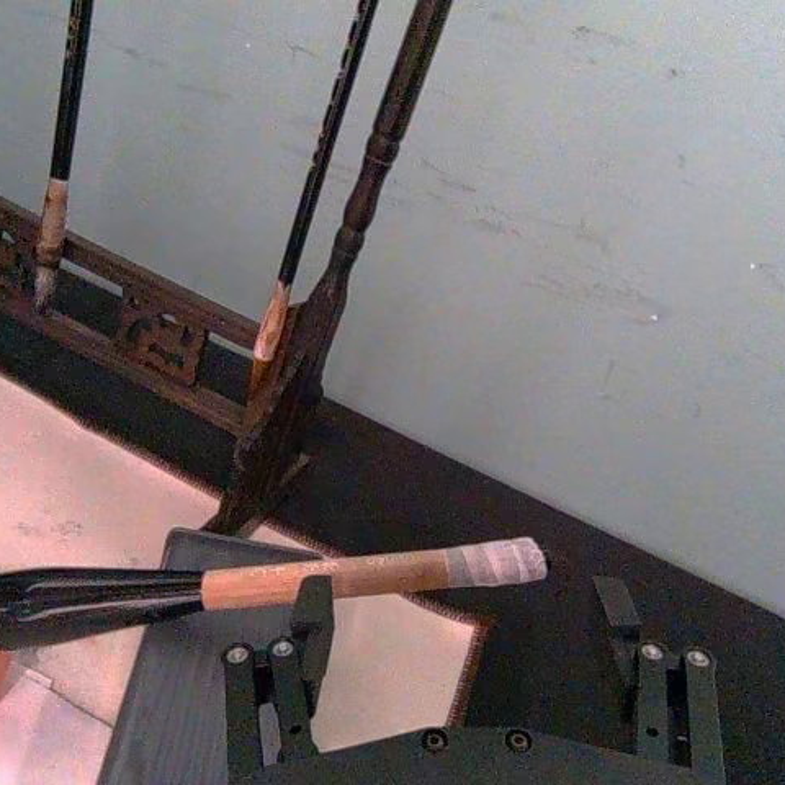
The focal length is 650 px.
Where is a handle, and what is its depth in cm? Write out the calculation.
Position in the image: (499, 563)
Opposite edges: (201, 593), (546, 558)
Size in the image = sqrt((546 - 201)^2 + (593 - 558)^2) = 347 px
Actual size ≈ 11.4 cm
Depth = focal length * actual size / size in the image = 650 * 11.4 / 347 = 21.4 cm
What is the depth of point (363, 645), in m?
0.30
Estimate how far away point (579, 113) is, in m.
0.38
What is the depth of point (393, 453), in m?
0.46
